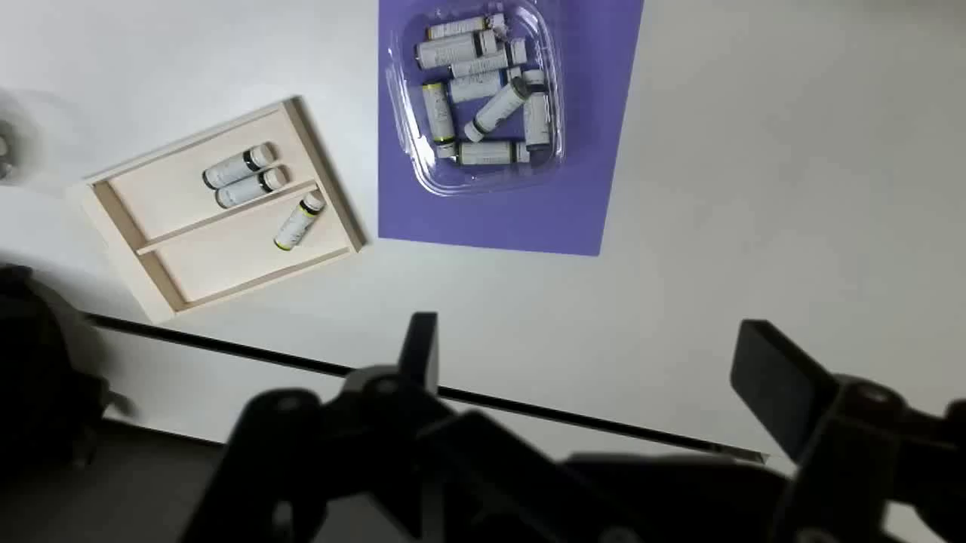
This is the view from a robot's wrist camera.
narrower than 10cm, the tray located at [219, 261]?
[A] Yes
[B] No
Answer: [B] No
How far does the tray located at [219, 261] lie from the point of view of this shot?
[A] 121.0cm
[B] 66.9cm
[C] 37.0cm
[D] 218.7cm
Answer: [B] 66.9cm
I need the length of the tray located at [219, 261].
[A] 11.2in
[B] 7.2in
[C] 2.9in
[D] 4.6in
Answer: [A] 11.2in
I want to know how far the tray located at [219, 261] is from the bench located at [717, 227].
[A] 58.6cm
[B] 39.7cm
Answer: [A] 58.6cm
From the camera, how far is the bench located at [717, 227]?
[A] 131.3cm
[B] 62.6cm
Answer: [B] 62.6cm
